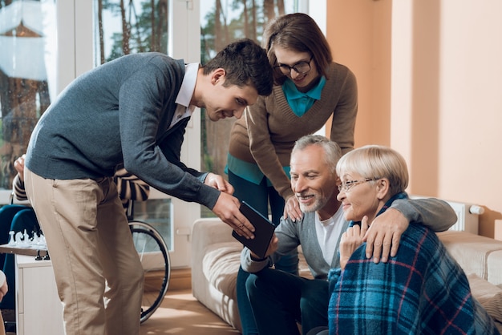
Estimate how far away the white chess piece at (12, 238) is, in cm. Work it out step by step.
Edge pixels: (12, 230), (12, 245)
Real size: about 7.1 cm
Size in the image = 245 - 230 = 15 px
Focal length: about 640 px
Depth = focal length * real size / size in the image = 640 * 7.1 / 15 = 302.9 cm
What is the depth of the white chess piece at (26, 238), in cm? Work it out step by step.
Edge pixels: (24, 229), (29, 244)
Real size: about 7.7 cm
Size in the image = sqrt((29 - 24)^2 + (244 - 229)^2) = 16 px
Depth = focal length * real size / size in the image = 640 * 7.7 / 16 = 308.0 cm
